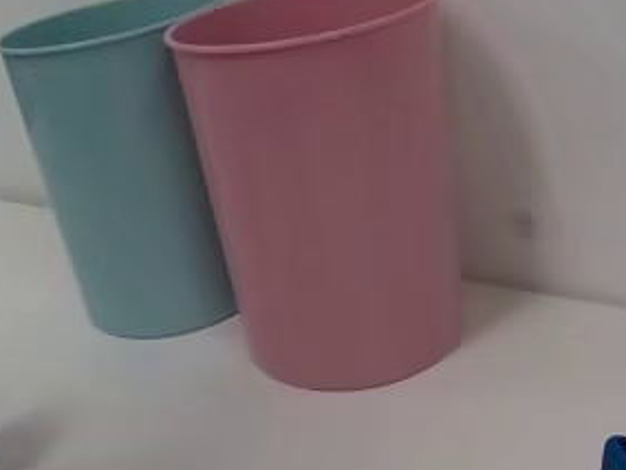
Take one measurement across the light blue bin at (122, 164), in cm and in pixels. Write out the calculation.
True size: about 26.3 cm
Opposite edges: (106, 3), (126, 338)
Apparent size = sqrt((126 - 106)^2 + (338 - 3)^2) = 336 px
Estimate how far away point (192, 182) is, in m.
0.596
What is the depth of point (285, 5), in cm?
58.4
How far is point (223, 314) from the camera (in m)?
0.643
